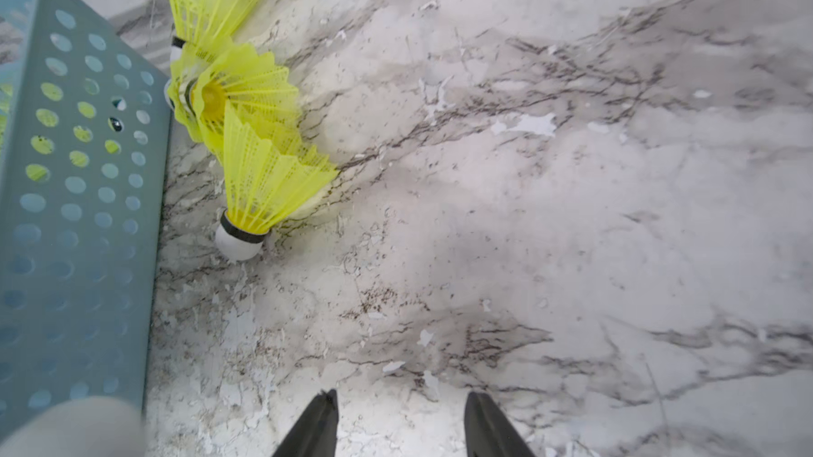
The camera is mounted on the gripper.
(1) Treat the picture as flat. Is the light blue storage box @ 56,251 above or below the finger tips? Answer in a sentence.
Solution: The light blue storage box @ 56,251 appears above the finger tips in the picture.
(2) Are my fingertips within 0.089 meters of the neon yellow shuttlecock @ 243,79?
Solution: No
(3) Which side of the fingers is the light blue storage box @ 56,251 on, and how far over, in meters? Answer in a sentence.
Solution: The horizontal offset in the image from the tool tip to the light blue storage box @ 56,251 is 0.170 meters to the left.
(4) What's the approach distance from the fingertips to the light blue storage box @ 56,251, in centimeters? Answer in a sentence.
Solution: The gripper's remaining advance to be level with the light blue storage box @ 56,251 is 7.1 centimeters.
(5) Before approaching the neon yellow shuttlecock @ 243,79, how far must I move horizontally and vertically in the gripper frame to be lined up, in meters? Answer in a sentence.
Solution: Aligning the claw with the neon yellow shuttlecock @ 243,79 in the gripper frame takes 0.086 meters to the left and 0.087 meters up.
